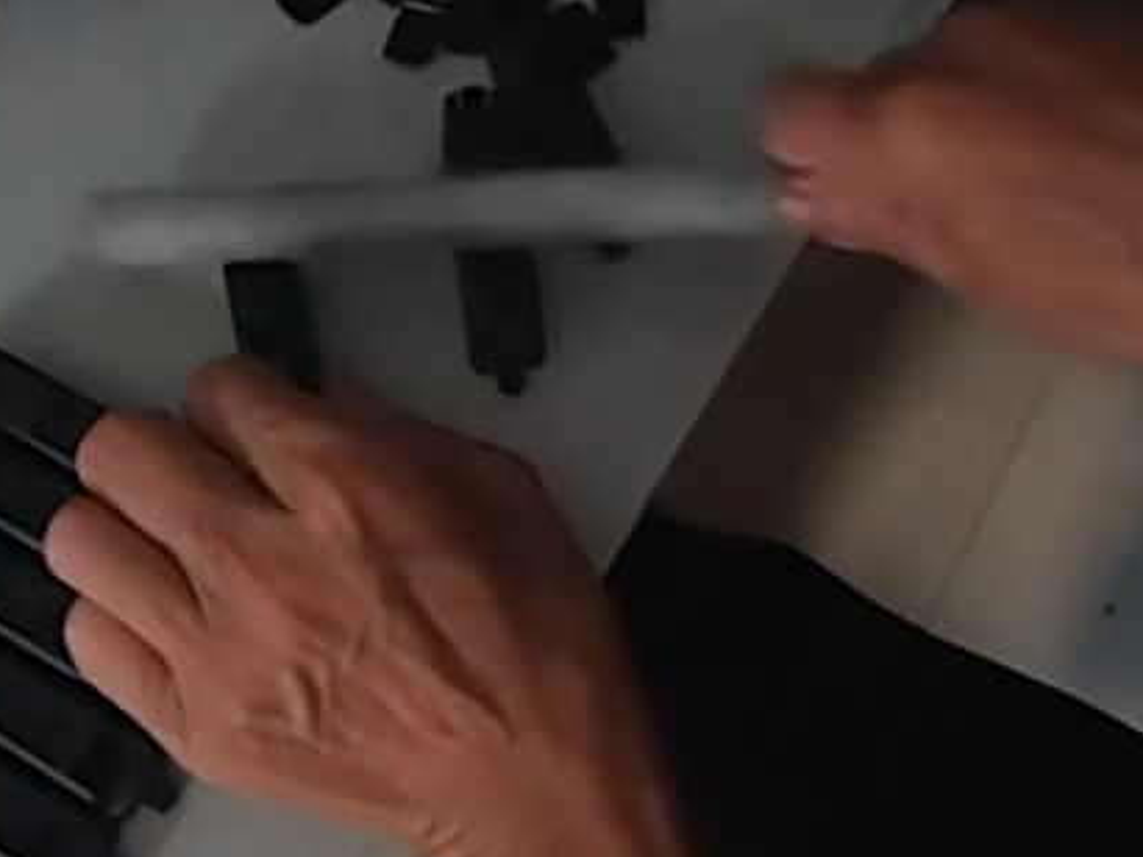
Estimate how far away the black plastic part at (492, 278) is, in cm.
38.1
